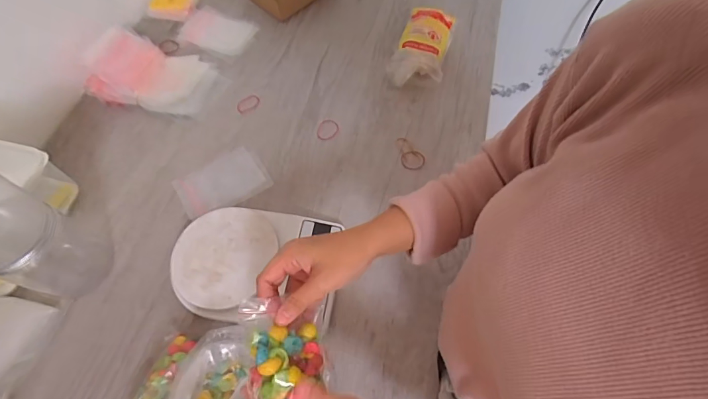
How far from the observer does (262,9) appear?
2.559ft

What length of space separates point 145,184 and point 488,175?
19.53 inches

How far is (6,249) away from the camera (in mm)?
426

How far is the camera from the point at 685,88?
0.629 feet

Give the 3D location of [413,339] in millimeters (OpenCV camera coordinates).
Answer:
(74, 173, 491)

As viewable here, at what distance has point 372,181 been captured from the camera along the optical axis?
0.584m

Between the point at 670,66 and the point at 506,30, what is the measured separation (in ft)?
2.978

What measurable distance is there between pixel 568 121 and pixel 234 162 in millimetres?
490

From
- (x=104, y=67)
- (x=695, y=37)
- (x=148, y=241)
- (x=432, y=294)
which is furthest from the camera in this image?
(x=104, y=67)

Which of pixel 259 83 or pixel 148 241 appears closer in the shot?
pixel 148 241

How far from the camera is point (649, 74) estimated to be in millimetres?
204

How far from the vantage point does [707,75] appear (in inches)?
7.30

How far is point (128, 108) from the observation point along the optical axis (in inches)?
26.49

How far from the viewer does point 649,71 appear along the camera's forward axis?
8.05 inches

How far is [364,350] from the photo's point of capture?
48.6cm

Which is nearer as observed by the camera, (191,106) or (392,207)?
(392,207)

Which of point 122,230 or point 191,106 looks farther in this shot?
point 191,106

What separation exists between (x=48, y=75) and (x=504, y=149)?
65.0 cm

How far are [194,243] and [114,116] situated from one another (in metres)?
0.312

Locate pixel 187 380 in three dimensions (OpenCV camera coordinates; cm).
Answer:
(-16.2, 17.6, 39.4)

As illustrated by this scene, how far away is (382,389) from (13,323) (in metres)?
0.465

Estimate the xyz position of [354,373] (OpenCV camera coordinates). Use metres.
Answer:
(0.001, 0.205, 0.469)

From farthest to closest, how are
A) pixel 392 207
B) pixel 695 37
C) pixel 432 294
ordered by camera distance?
pixel 432 294
pixel 392 207
pixel 695 37
